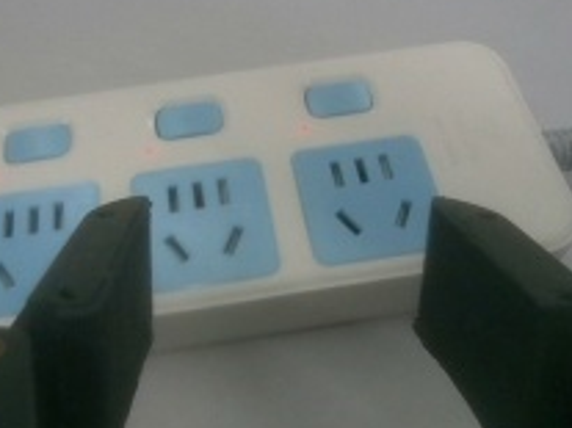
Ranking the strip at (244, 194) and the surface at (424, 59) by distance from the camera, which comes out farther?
The surface at (424, 59) is farther.
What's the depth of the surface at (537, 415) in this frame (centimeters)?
Estimated at 7.6 centimeters.
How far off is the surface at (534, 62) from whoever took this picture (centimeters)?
I'd say 21.6 centimeters.
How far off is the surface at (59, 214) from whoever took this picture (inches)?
Its depth is about 5.8 inches.
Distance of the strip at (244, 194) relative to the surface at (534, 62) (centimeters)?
Straight line: 12.6 centimeters.
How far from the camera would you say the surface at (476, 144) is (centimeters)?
Estimated at 16.2 centimeters.
